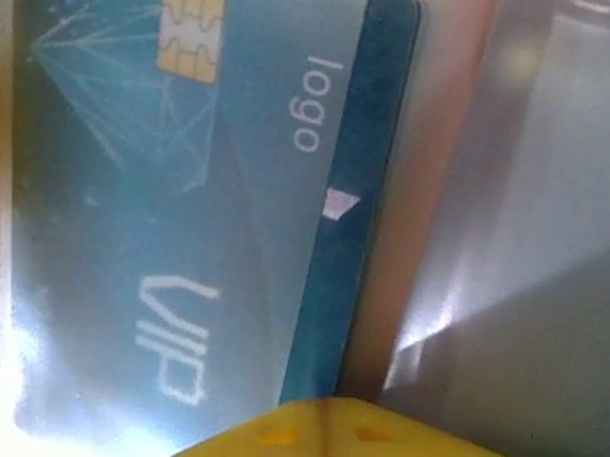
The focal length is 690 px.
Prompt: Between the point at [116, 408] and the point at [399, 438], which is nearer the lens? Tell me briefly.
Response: Looks like the point at [399, 438].

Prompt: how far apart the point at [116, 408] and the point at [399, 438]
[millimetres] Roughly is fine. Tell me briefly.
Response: Roughly 55 mm.

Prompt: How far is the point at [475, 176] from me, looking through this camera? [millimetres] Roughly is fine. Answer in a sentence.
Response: The point at [475, 176] sits about 75 mm away.

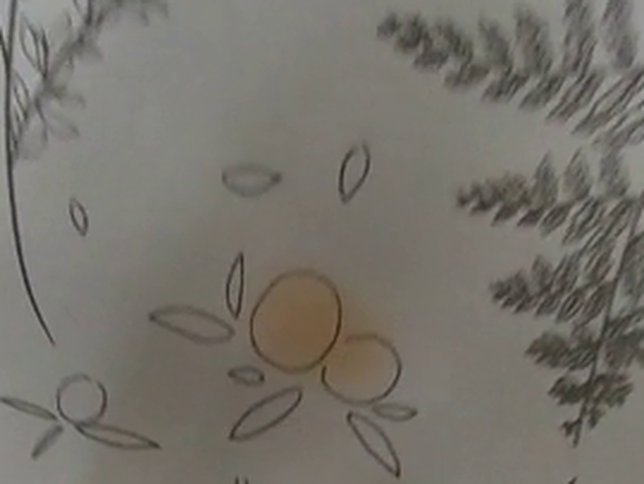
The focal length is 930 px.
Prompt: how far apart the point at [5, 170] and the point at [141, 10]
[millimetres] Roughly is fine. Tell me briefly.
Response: Roughly 26 mm.

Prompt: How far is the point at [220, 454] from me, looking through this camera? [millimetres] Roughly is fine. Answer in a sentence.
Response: The point at [220, 454] sits about 118 mm away.

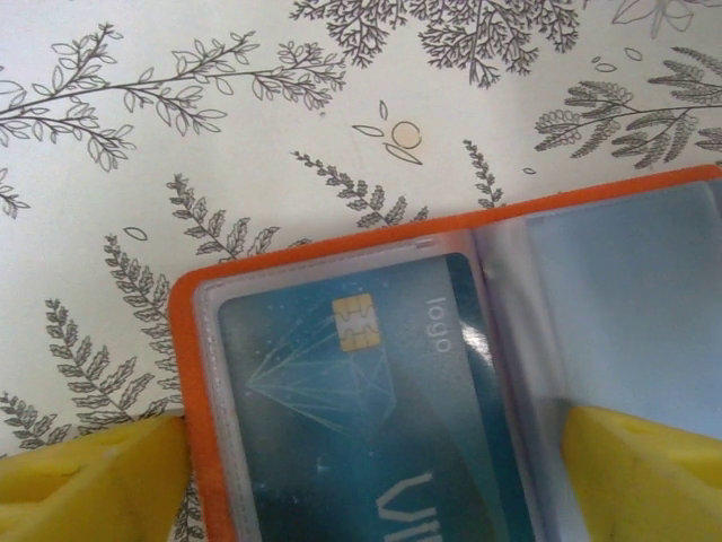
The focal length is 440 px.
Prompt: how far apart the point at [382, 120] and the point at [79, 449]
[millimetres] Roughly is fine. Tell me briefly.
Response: Roughly 94 mm.

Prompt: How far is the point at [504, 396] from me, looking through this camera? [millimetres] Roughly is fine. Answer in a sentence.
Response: The point at [504, 396] sits about 95 mm away.

